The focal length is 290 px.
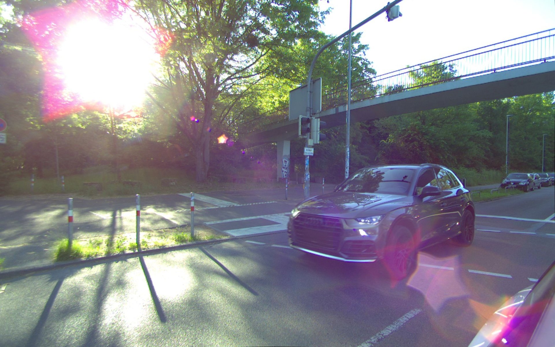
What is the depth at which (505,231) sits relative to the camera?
23.5 feet

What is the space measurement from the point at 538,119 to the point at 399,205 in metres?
59.5

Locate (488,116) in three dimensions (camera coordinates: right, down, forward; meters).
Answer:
(34.32, -8.29, 45.90)

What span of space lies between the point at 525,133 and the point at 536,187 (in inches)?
1185

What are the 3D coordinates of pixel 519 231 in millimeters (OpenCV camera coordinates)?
(5972, 1440, 6987)

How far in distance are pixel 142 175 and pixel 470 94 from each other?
2507cm

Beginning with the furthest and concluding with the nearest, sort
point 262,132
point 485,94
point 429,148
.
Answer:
point 262,132, point 429,148, point 485,94

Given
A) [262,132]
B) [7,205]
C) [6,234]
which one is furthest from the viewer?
[262,132]

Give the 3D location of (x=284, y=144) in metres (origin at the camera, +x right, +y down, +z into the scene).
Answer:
(1.00, -2.27, 26.64)

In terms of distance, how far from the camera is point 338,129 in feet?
102

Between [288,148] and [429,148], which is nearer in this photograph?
[429,148]

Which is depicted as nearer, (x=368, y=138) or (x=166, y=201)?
(x=166, y=201)

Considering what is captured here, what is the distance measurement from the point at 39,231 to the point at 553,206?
59.5ft

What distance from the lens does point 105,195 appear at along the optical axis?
42.7ft

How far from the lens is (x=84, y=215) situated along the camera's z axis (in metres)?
8.52

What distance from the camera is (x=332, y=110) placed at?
20.2 meters

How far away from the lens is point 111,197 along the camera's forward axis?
1236cm

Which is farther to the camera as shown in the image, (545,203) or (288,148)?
(288,148)

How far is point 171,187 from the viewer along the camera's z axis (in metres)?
16.9

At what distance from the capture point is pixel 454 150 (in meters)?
23.6

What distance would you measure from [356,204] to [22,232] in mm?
7259

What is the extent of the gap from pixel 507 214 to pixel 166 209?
38.8 feet

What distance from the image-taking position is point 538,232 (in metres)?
6.92
